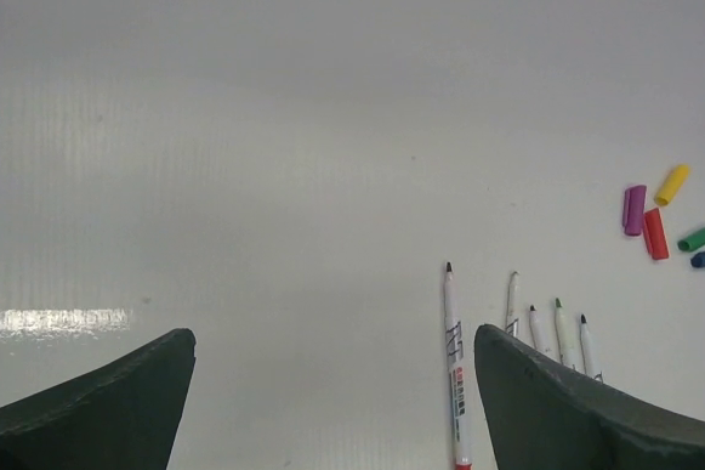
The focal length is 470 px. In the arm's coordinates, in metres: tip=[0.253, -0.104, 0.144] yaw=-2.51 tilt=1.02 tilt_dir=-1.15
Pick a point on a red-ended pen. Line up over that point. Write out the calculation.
Red-ended pen: pixel (454, 344)
Where the gripper would land: (267, 333)
Gap right in the image ≈ 0.120 m
Gap up in the image ≈ -0.006 m
Image right, in the arm's axes = (cos(yaw), sin(yaw)) = (cos(-2.51), sin(-2.51)) = (-0.807, -0.590)
Image up, in the arm's axes = (-sin(yaw), cos(yaw)) = (0.590, -0.807)
Move = gap right × image right + gap up × image up = 0.120 × (-0.807, -0.590) + (-0.006) × (0.590, -0.807) = (-0.100, -0.066) m
Target = tip + move = (0.253, -0.104) + (-0.100, -0.066) = (0.153, -0.170) m
Distance to move = √((-0.100)² + (-0.066)²) = 0.120 m
Lined up to begin with (within 0.02 m)? 0.120 ≥ 0.02, so no
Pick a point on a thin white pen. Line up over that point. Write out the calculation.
Thin white pen: pixel (569, 350)
Where the gripper would land: (267, 333)
Gap right in the image ≈ 0.212 m
Gap up in the image ≈ -0.011 m
Image right, in the arm's axes = (cos(yaw), sin(yaw)) = (cos(-2.51), sin(-2.51)) = (-0.807, -0.590)
Image up, in the arm's axes = (-sin(yaw), cos(yaw)) = (0.590, -0.807)
Move = gap right × image right + gap up × image up = 0.212 × (-0.807, -0.590) + (-0.011) × (0.590, -0.807) = (-0.178, -0.116) m
Target = tip + move = (0.253, -0.104) + (-0.178, -0.116) = (0.075, -0.220) m
Distance to move = √((-0.178)² + (-0.116)²) = 0.212 m
Lined up to begin with (within 0.02 m)? 0.212 ≥ 0.02, so no
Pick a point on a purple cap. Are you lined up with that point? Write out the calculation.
Purple cap: pixel (637, 192)
Where the gripper would land: (267, 333)
Gap right in the image ≈ 0.287 m
Gap up in the image ≈ 0.111 m
Image right, in the arm's axes = (cos(yaw), sin(yaw)) = (cos(-2.51), sin(-2.51)) = (-0.807, -0.590)
Image up, in the arm's axes = (-sin(yaw), cos(yaw)) = (0.590, -0.807)
Move = gap right × image right + gap up × image up = 0.287 × (-0.807, -0.590) + 0.111 × (0.590, -0.807) = (-0.166, -0.259) m
Target = tip + move = (0.253, -0.104) + (-0.166, -0.259) = (0.087, -0.363) m
Distance to move = √((-0.166)² + (-0.259)²) = 0.308 m
Lined up (within 0.02 m)? 0.308 ≥ 0.02, so no
